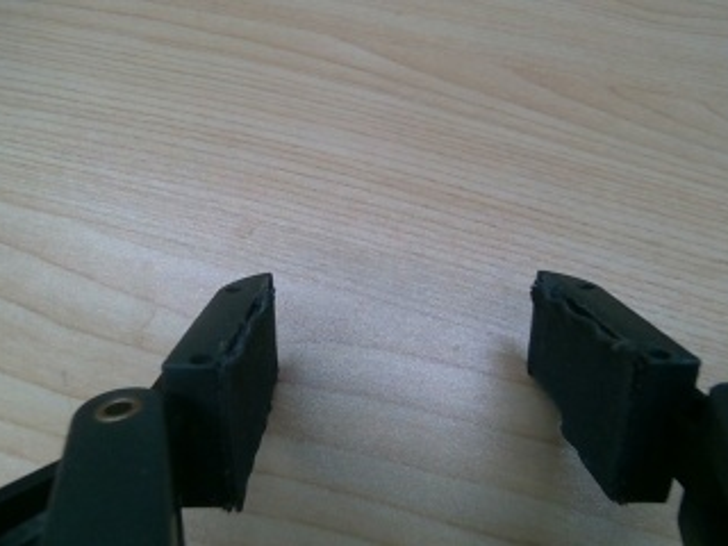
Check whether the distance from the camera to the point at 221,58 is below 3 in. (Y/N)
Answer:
N.
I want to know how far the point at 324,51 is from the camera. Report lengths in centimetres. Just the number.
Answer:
16.7
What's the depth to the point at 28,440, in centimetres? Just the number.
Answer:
10.0
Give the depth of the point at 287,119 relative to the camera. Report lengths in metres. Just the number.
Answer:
0.149
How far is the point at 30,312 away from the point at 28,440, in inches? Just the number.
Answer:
1.2
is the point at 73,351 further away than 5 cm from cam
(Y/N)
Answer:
Y.
